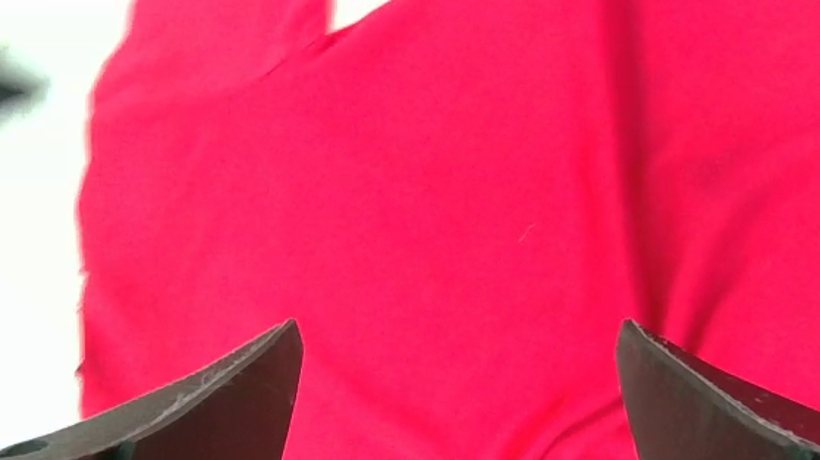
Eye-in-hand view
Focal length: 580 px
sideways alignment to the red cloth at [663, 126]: Right: 4 in.
